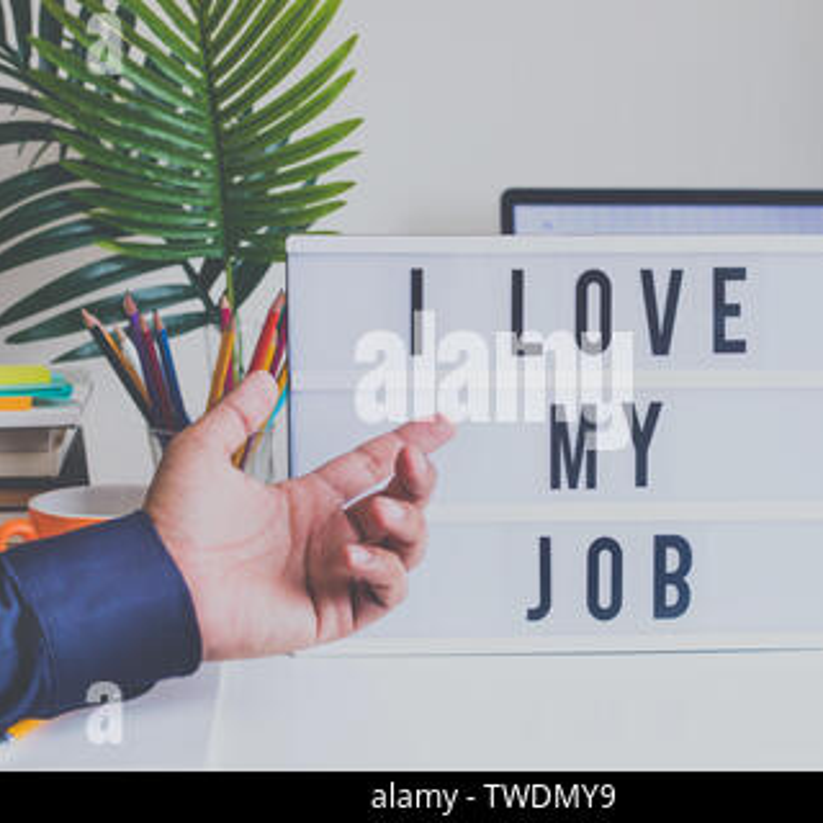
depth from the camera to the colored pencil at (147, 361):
89 centimetres.
